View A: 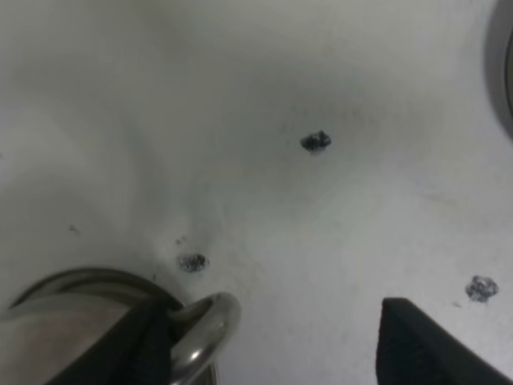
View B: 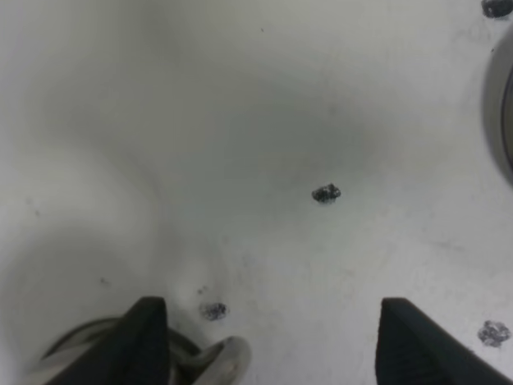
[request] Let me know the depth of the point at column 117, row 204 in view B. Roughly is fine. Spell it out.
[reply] Twenty-two centimetres.
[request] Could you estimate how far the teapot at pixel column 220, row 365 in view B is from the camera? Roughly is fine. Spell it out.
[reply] Twenty-one centimetres.
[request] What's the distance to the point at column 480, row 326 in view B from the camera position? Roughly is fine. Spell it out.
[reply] Nineteen centimetres.
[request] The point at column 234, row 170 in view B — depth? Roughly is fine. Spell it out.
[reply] Twenty-one centimetres.
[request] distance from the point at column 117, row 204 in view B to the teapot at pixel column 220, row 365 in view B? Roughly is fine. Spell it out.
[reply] Eight centimetres.
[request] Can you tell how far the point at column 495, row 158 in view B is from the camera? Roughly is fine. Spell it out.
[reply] Nineteen centimetres.
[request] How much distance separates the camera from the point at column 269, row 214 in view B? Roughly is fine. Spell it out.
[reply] Twenty-one centimetres.
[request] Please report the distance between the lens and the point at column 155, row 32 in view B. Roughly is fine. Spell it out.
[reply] Twenty-one centimetres.
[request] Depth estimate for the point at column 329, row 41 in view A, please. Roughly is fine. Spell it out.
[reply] Nineteen centimetres.
